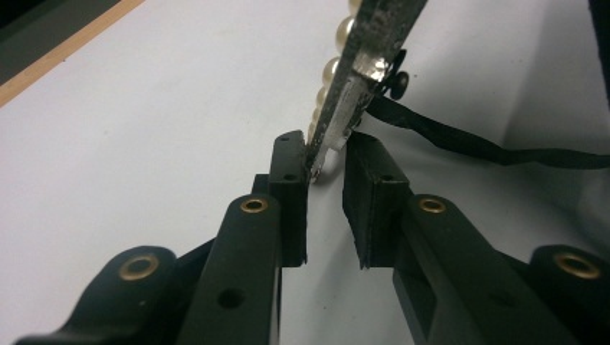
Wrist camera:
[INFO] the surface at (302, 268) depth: 0.13m
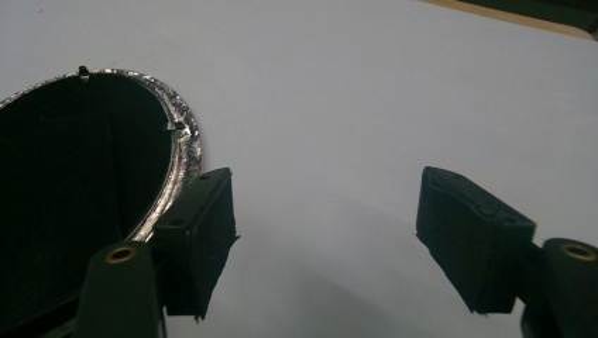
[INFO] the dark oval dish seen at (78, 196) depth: 0.15m
